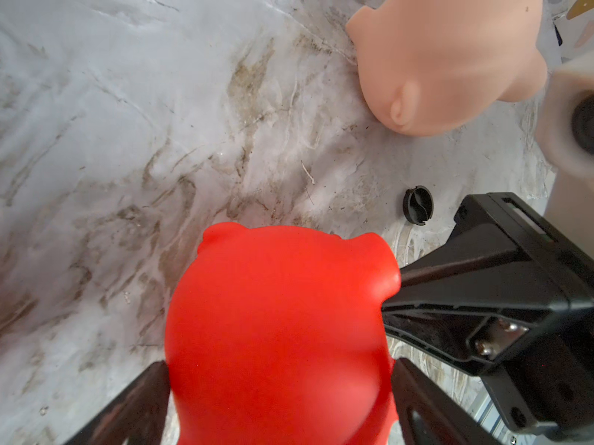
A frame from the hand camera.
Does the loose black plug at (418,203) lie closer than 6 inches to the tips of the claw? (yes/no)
no

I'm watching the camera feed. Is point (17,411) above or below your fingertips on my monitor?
below

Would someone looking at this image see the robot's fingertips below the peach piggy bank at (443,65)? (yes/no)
yes

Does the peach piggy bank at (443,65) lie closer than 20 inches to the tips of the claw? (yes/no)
yes

